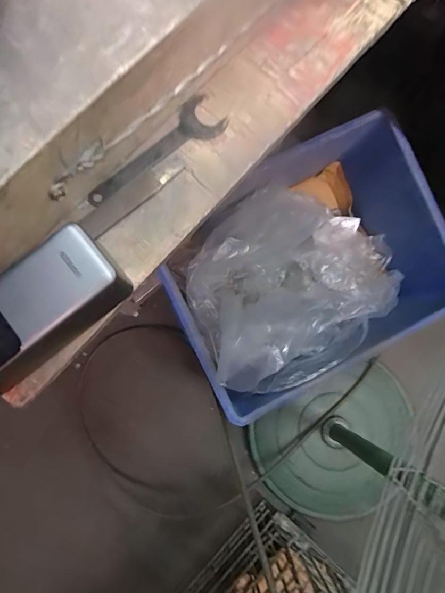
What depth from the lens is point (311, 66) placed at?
32.1cm

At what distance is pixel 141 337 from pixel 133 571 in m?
0.598

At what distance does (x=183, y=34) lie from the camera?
0.834ft

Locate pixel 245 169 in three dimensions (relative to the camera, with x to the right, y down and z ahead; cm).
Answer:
(1.9, -10.5, 30.6)

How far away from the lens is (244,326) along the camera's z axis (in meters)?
0.736

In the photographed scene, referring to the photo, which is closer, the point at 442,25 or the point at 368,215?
the point at 368,215

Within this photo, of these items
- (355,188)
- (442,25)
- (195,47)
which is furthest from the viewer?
(442,25)

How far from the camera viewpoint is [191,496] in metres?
0.957

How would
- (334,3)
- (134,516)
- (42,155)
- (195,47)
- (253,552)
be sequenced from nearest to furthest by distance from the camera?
(42,155) → (195,47) → (334,3) → (253,552) → (134,516)

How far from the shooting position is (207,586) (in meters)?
0.751

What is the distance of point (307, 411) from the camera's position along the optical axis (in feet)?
2.989

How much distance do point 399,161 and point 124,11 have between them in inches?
25.01

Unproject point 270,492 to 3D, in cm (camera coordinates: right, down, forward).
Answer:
(12.0, 49.1, 92.8)

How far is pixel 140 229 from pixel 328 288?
2.065 ft

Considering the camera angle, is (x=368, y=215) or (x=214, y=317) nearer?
(x=214, y=317)

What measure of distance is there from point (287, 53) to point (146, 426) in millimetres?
1002

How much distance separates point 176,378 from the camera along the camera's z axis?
3.303ft

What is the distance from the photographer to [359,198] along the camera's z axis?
2.941 feet

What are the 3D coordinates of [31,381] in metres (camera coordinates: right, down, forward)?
(-0.144, 0.064, 0.279)

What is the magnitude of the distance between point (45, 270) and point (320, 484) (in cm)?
89.1

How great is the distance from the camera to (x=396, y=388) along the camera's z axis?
0.933m

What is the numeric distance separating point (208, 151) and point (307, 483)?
33.95 inches

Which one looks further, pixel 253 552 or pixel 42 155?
pixel 253 552
